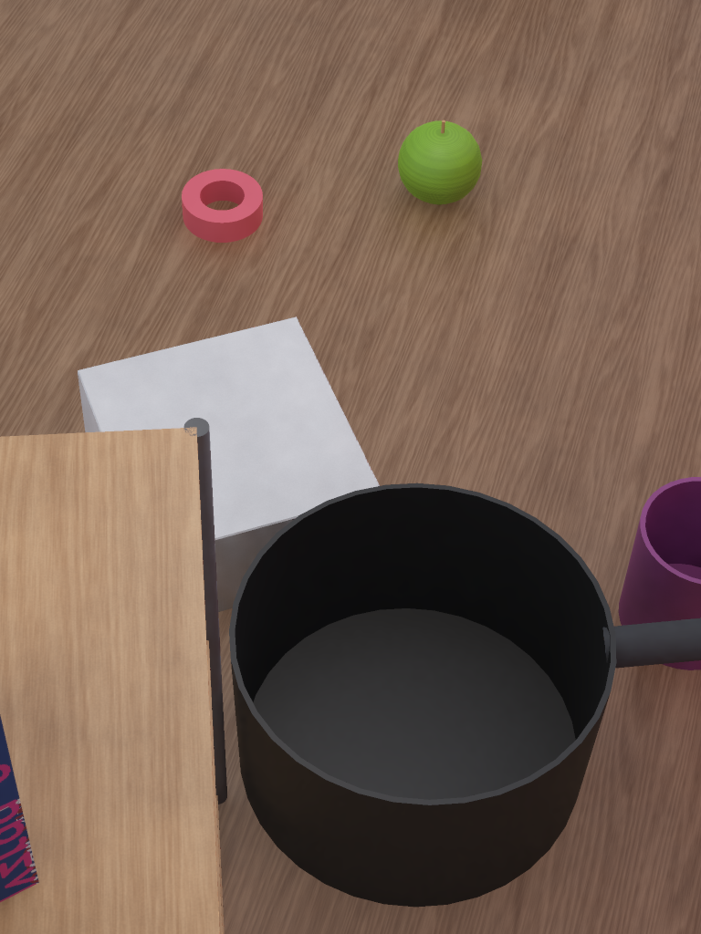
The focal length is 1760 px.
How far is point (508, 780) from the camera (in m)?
0.983
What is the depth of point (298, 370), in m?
1.085
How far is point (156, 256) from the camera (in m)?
1.250
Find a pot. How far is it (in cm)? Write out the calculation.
Position in the image: (423, 689)
Opposite edges: (313, 875), (533, 517)
Apparent size = sqrt((533 - 313)^2 + (875 - 517)^2) = 420 px
Real size ≈ 22.6 cm
Distance = focal length * real size / apparent size = 1760 * 22.6 / 420 = 94.7 cm
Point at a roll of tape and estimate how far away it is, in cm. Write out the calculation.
Position in the image: (225, 220)
Opposite edges: (183, 205), (262, 205)
Apparent size = 262 - 183 = 79 px
Real size ≈ 5.7 cm
Distance = focal length * real size / apparent size = 1760 * 5.7 / 79 = 127.0 cm
